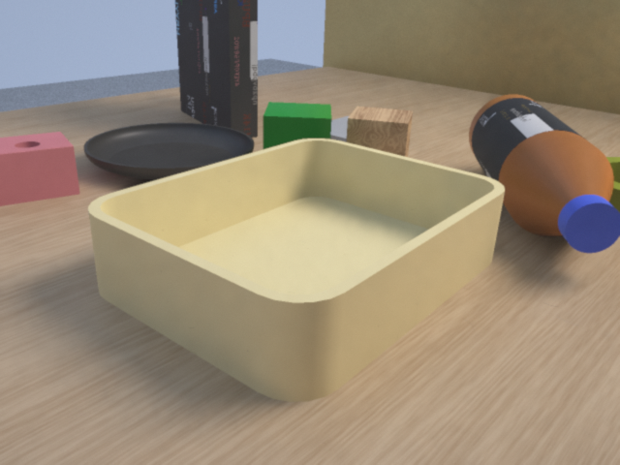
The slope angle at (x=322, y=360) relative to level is 90 deg.
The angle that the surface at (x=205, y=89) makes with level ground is 90 deg.
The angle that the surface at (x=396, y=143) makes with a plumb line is 0 deg.
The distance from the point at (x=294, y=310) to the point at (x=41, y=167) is 27.7 centimetres.
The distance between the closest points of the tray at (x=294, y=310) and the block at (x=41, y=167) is 12.1 centimetres.
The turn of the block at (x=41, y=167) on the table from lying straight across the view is 32 deg.
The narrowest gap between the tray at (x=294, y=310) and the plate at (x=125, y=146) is 6.3 centimetres.
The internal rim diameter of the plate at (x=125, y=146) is 13.6 centimetres.
